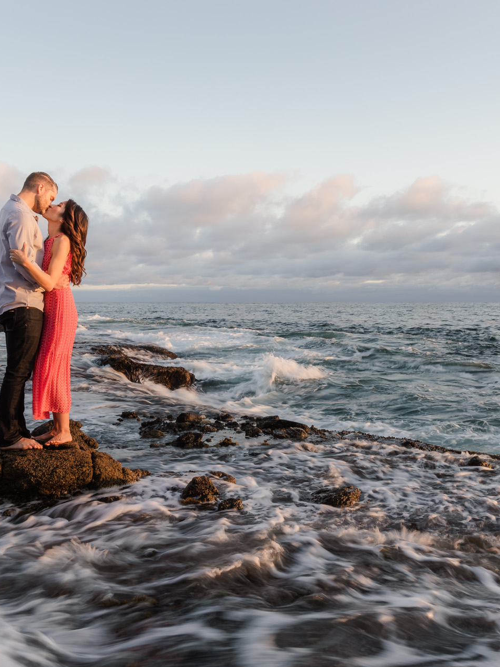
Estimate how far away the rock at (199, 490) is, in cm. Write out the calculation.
Edges: (181, 492), (218, 492)
True size: about 33.0 cm
Size in pixels = 218 - 181 = 37 px
Focal length: about 490 px
Depth = focal length * true size / size in pixels = 490 * 33.0 / 37 = 437.0 cm
